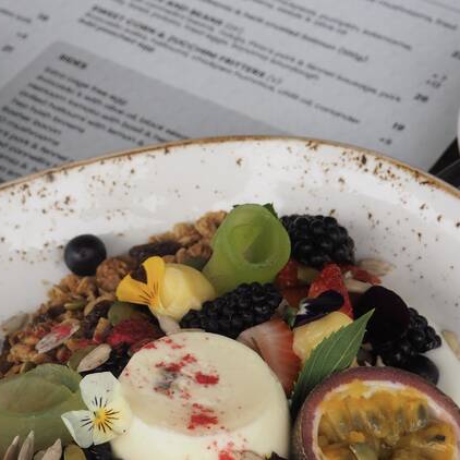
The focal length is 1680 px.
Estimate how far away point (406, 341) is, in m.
0.55
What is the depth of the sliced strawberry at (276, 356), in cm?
54.5
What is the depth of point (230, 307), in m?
0.55
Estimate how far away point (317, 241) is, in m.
0.57
